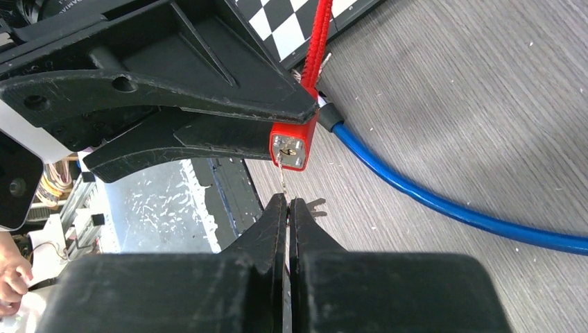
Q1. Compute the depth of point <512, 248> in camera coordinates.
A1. 0.222 m

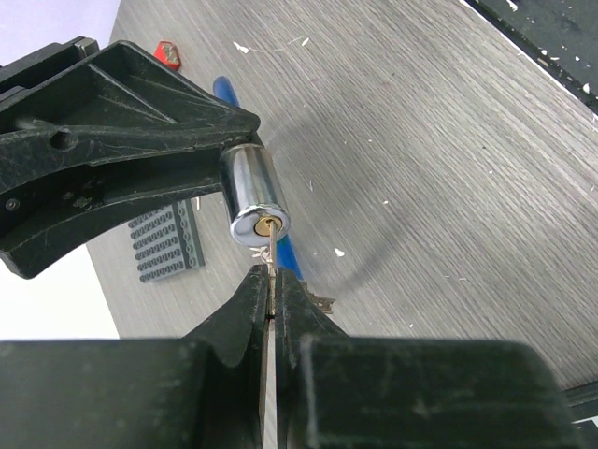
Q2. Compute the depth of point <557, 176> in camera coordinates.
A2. 0.237 m

